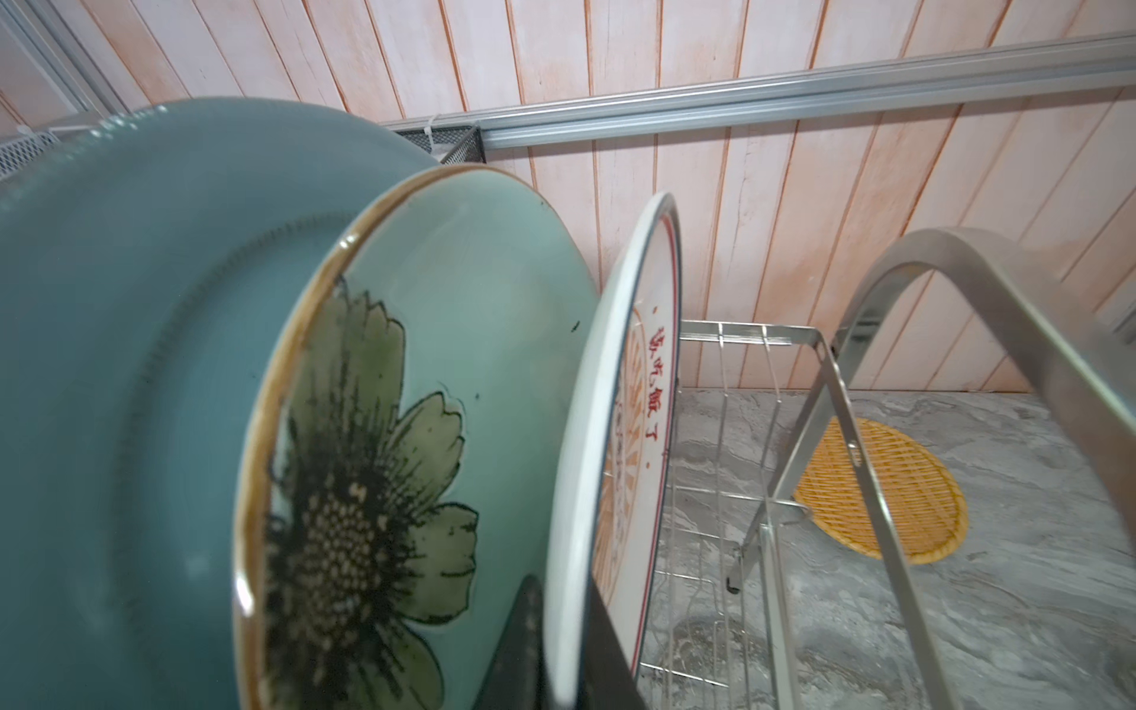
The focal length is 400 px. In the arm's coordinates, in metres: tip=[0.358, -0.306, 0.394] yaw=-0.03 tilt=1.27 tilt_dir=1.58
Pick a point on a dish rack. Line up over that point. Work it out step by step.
Dish rack: pixel (1023, 299)
Going straight down, the gripper lands at: (552, 597)
Offset right in the picture ≈ 0.120 m
Offset up in the picture ≈ 0.046 m
Picture right, in the arm's axes = (cos(yaw), sin(yaw)) = (cos(-0.03), sin(-0.03)) = (1.000, -0.030)
Picture up, in the arm's axes = (-sin(yaw), cos(yaw)) = (0.030, 1.000)
Move = offset right × picture right + offset up × picture up = 0.120 × (1.000, -0.030) + 0.046 × (0.030, 1.000) = (0.121, 0.042) m
Target = tip + move = (0.358, -0.306) + (0.121, 0.042) = (0.479, -0.264) m
Length of the move = √(0.121² + 0.042²) = 0.128 m
Already lined up (within 0.02 m)? 0.128 ≥ 0.02, so no
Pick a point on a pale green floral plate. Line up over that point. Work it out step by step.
Pale green floral plate: pixel (412, 410)
Going straight down, the gripper lands at: (552, 597)
Offset right in the picture ≈ -0.029 m
Offset up in the picture ≈ 0.030 m
Picture right, in the arm's axes = (cos(yaw), sin(yaw)) = (cos(-0.03), sin(-0.03)) = (1.000, -0.030)
Picture up, in the arm's axes = (-sin(yaw), cos(yaw)) = (0.030, 1.000)
Move = offset right × picture right + offset up × picture up = -0.029 × (1.000, -0.030) + 0.030 × (0.030, 1.000) = (-0.028, 0.031) m
Target = tip + move = (0.358, -0.306) + (-0.028, 0.031) = (0.330, -0.275) m
Length of the move = √((-0.028)² + 0.031²) = 0.042 m
Already lined up (within 0.02 m)? 0.042 ≥ 0.02, so no
